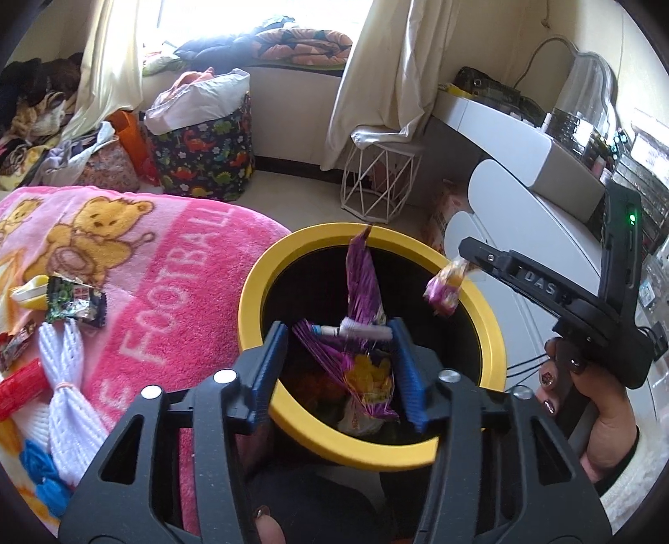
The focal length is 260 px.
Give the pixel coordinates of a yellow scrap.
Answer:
(29, 293)

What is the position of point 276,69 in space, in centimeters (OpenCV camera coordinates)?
(-30.0, -102.3, 103.0)

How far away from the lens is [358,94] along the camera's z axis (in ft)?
3.30

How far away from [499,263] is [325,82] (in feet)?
4.38

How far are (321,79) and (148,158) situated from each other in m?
1.14

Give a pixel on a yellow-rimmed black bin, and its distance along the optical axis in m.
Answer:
[251,301], 0.201 m

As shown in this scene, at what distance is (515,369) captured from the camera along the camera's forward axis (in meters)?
0.38

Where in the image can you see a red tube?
(19, 387)

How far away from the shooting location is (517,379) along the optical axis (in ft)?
1.29

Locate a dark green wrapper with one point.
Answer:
(75, 301)

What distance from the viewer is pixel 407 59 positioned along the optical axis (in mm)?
790

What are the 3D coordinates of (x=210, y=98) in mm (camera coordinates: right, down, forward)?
(-497, -675, 786)

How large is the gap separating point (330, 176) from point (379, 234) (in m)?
1.23

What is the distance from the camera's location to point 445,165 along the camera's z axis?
1267 mm

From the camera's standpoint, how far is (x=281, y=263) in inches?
9.84

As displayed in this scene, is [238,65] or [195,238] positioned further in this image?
[238,65]

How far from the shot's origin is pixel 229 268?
265 millimetres

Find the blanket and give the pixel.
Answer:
[167, 272]

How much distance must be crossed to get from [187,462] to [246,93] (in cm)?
126.6

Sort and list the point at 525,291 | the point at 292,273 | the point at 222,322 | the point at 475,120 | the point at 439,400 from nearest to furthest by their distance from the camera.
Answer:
the point at 439,400 < the point at 525,291 < the point at 222,322 < the point at 292,273 < the point at 475,120

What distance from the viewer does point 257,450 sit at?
0.20 m

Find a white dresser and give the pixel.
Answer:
(523, 138)

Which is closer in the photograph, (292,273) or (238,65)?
(292,273)
